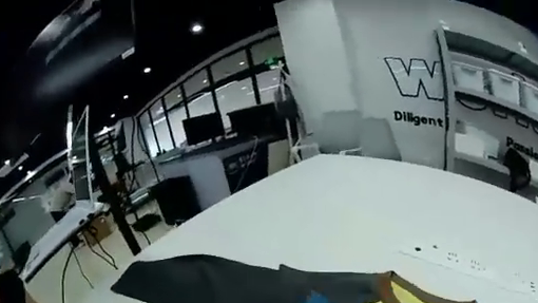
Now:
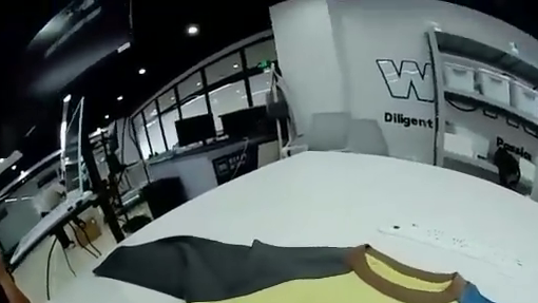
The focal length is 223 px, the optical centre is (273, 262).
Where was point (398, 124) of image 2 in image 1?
[408, 122]
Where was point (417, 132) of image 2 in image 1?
[427, 131]
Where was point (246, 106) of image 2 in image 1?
[254, 103]
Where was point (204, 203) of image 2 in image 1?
[219, 214]
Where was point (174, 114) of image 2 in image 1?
[181, 112]
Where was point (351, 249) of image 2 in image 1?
[378, 276]
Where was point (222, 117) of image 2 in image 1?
[230, 115]
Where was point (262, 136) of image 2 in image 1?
[271, 135]
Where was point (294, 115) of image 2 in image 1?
[303, 114]
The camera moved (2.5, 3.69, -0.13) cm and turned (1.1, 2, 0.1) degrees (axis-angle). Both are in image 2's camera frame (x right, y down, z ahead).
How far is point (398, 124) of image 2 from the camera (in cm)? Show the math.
Match in image 1: (408, 122)
Lens distortion: too large to triangulate
Depth by eye ≈ 169.7 cm
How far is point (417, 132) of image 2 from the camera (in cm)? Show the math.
Match in image 1: (427, 131)
Lens distortion: too large to triangulate
Depth by eye ≈ 162.4 cm
